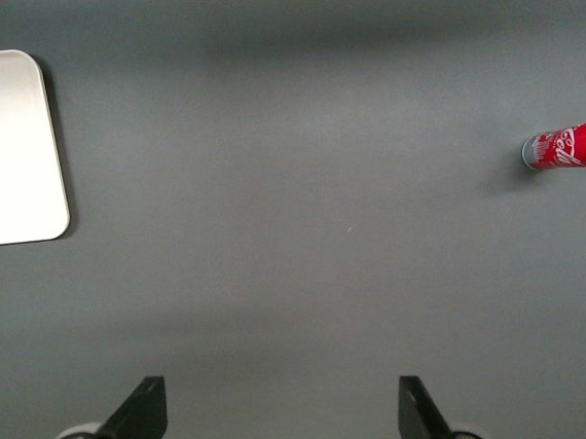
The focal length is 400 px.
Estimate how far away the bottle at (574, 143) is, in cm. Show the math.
Real size ≈ 4.9 cm
Edge pixels: (573, 126), (576, 166)
Apparent size = √((576 - 573)² + (166 - 126)²) = 40 px
Depth = focal length × real size / apparent size = 400 × 4.9 / 40 = 49.0 cm
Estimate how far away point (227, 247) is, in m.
0.594
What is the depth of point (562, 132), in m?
0.490
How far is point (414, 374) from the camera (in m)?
0.624
